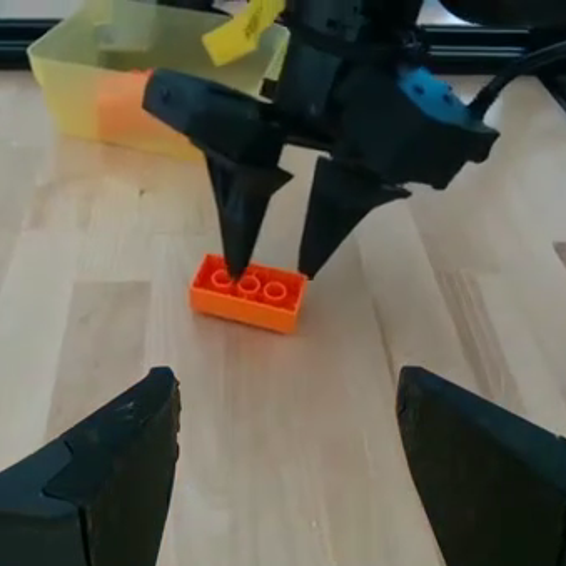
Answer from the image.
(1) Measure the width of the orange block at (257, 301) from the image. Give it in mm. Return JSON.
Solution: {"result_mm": 36}
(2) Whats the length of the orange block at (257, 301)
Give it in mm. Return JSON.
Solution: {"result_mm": 64}
